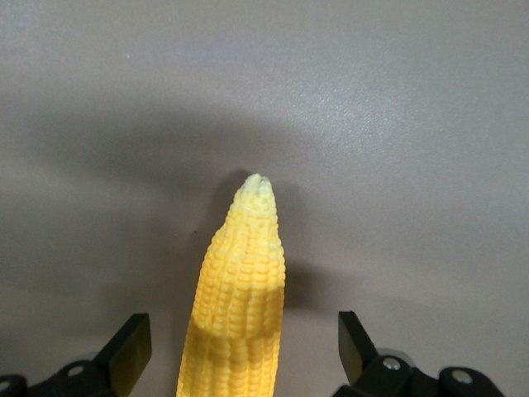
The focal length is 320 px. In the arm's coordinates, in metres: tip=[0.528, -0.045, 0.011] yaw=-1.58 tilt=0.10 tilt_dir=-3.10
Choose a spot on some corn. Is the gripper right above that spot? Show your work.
Corn: at (230, 356)
Spot straight below the gripper: (245, 316)
Gap right in the picture ≈ -0.005 m
Gap up in the picture ≈ 0.000 m
Picture right, in the arm's axes = (cos(yaw), sin(yaw)) = (cos(-1.58), sin(-1.58)) = (-0.009, -1.000)
Picture up, in the arm's axes = (-sin(yaw), cos(yaw)) = (1.000, -0.009)
Move = gap right · picture right + gap up · picture up = -0.005 · (-0.009, -1.000) + 0.000 · (1.000, -0.009) = (0.000, 0.005) m
New position = tip + move = (0.528, -0.045) + (0.000, 0.005) = (0.528, -0.040) m
Distance to move = √(0.000² + 0.005²) = 0.005 m
Lined up (within 0.02 m)? 0.005 < 0.02, so yes
